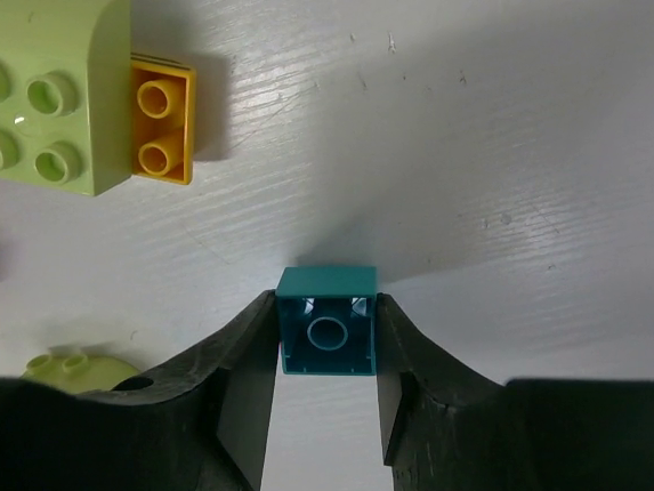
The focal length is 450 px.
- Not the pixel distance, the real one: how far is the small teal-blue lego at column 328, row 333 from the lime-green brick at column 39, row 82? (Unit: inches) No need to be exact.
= 4
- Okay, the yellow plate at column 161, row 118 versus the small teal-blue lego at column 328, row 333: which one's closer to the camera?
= yellow plate
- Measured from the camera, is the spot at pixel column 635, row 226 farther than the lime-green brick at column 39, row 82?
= Yes.
